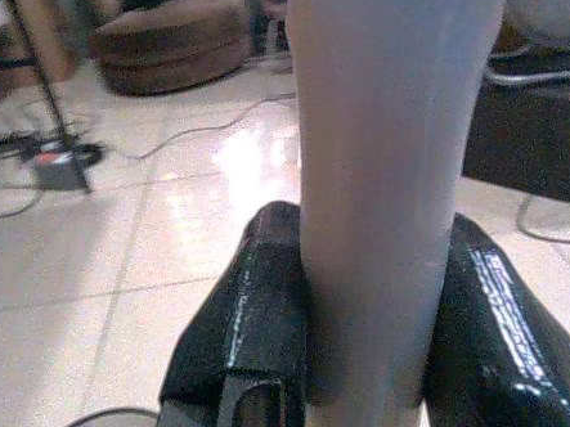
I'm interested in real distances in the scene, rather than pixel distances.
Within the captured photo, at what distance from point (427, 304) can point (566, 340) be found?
17mm

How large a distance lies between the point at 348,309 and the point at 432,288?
0.037 ft

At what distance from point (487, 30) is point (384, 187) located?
0.023 metres

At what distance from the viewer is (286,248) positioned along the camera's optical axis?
7.3 cm

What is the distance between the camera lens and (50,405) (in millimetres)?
955

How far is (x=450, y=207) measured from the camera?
62 millimetres

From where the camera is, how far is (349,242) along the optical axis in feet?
0.204

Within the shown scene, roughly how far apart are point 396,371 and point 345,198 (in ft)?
0.091

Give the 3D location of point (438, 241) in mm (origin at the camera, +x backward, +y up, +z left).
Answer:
(-63, -3, -19)

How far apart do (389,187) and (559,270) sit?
3.732 ft

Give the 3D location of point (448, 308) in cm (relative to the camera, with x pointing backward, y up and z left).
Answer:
(-6.8, -1.2, -2.1)

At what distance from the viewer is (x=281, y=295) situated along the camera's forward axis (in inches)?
2.61

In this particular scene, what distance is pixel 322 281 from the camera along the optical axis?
0.223 feet

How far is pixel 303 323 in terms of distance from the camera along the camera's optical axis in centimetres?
6.6

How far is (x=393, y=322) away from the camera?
0.067m

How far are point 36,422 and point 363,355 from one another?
3.337 feet

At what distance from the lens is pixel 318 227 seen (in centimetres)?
6.4

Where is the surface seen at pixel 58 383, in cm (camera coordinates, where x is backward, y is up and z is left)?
(-98.7, -30.7, 40.7)
